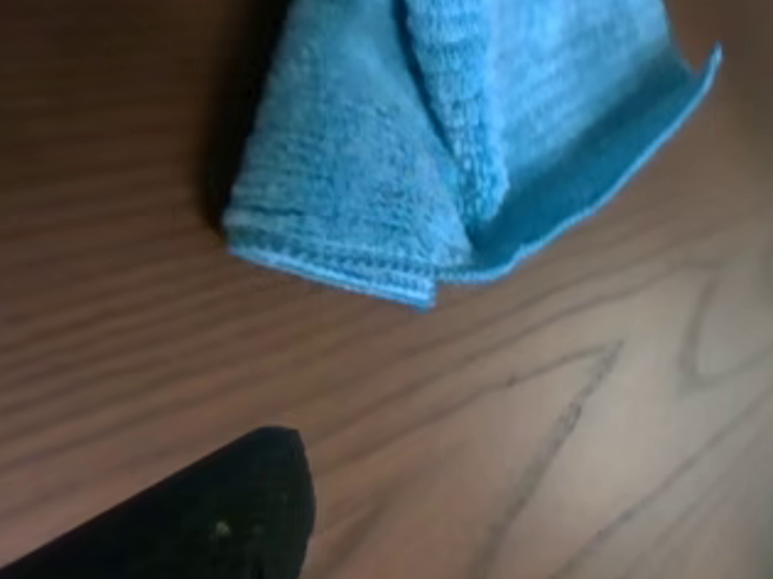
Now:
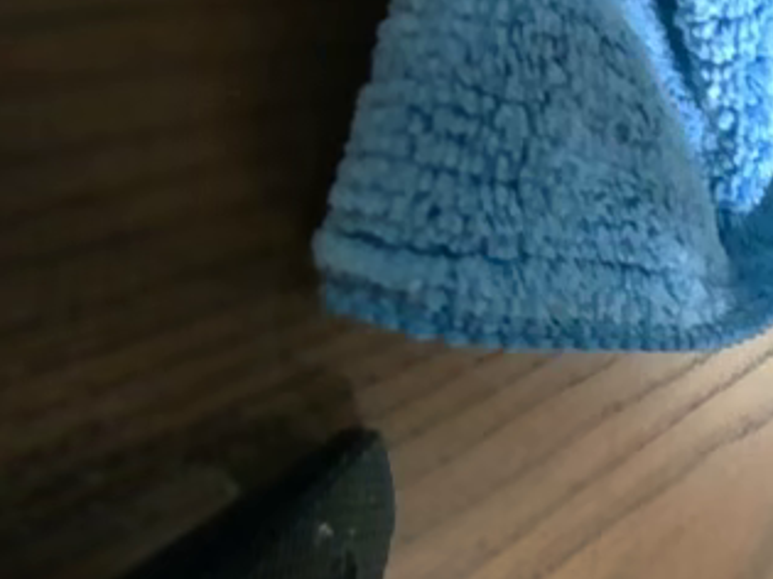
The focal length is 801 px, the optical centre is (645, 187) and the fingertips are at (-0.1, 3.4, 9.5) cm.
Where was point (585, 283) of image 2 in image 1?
[370, 232]
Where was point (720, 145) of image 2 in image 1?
[467, 180]
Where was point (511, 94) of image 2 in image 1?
[327, 135]
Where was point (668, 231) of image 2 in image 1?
[419, 212]
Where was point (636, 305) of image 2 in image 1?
[401, 247]
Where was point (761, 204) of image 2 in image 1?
[498, 216]
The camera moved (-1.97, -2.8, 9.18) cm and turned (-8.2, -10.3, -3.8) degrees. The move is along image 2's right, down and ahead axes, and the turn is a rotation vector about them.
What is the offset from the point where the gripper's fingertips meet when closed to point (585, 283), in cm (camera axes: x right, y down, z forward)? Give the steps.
In image 1: (370, 232)
Lens distortion: small
Without the rotation = (370, 232) rotated by (8.2, 10.3, 3.8) degrees = (524, 104)
Parallax in y = 104 - 283 = -179 px
Pixels from centre = 104 - 187 = -83 px
Depth = (focal length · move down - pixels from centre · move ahead) / parallax = (801 · (-2.8) - (-83) · 9.18) / (-179) = (-2242.8 - (-761.94)) / (-179) = -1480.86 / (-179) = 8.3 cm
Right of the camera = (x - centre x) · depth / focal length = (585 - 645) · 8.3 / 801 = -0.6 cm
Down from the camera = (y - centre y) · depth / focal length = (283 - 187) · 8.3 / 801 = 1.0 cm
From the fingertips = (right, down, depth) - fingertips = (-0.6, 1.0, 8.3) - (-0.1, 3.4, 9.5) = (-0.5, -2.4, -1.2) cm
Would the fingertips close on that exact spot? no
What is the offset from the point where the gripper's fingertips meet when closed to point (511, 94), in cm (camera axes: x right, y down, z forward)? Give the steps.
In image 1: (327, 135)
Lens distortion: small
Without the rotation = (327, 135) rotated by (8.2, 10.3, 3.8) degrees = (487, 8)
Parallax in y = 8 - 94 = -86 px
Pixels from centre = 8 - 187 = -179 px
Depth = (focal length · move down - pixels from centre · move ahead) / parallax = (801 · (-2.8) - (-179) · 9.18) / (-86) = (-2242.8 - (-1643.22)) / (-86) = -599.58 / (-86) = 7.0 cm
Right of the camera = (x - centre x) · depth / focal length = (511 - 645) · 7.0 / 801 = -1.2 cm
Down from the camera = (y - centre y) · depth / focal length = (94 - 187) · 7.0 / 801 = -0.8 cm
From the fingertips = (right, down, depth) - fingertips = (-1.2, -0.8, 7.0) - (-0.1, 3.4, 9.5) = (-1.1, -4.2, -2.5) cm
Would the fingertips close on that exact spot? no
